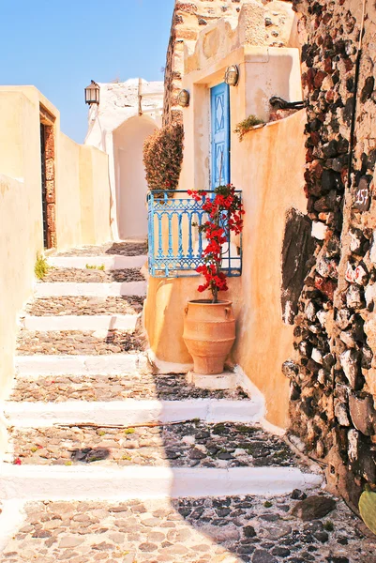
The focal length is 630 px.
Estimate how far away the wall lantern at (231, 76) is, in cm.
735.9
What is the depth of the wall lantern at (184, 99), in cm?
900.0
